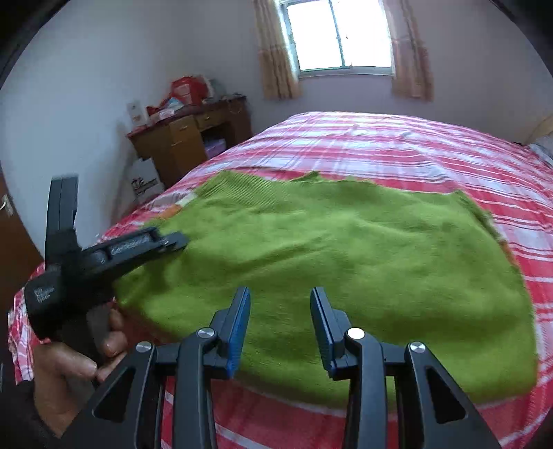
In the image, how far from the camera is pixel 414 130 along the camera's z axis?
58.4 centimetres

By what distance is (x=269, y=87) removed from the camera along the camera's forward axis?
5.711ft

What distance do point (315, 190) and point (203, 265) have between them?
0.603 ft

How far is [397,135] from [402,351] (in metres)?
0.661

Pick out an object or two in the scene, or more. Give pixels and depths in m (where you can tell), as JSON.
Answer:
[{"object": "window", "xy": [339, 35]}, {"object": "green knit sweater", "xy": [332, 256], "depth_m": 0.173}, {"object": "bed", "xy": [397, 145], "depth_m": 0.447}, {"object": "wooden desk", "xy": [194, 135], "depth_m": 1.479}]

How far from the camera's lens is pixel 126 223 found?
0.336 m

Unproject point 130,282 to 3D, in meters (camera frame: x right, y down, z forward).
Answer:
(-0.149, 0.046, 0.173)

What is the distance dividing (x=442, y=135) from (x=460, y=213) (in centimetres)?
66.5

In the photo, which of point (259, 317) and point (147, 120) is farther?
point (147, 120)

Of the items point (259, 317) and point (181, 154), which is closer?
point (259, 317)

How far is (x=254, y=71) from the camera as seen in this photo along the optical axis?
174.8cm

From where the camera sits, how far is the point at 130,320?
157 mm

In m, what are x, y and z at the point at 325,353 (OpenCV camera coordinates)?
(0.019, 0.046, 0.074)

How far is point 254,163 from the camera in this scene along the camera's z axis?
0.437m

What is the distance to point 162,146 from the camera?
136.1 cm

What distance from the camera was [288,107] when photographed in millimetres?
1914

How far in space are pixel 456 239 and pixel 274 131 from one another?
76.4 cm
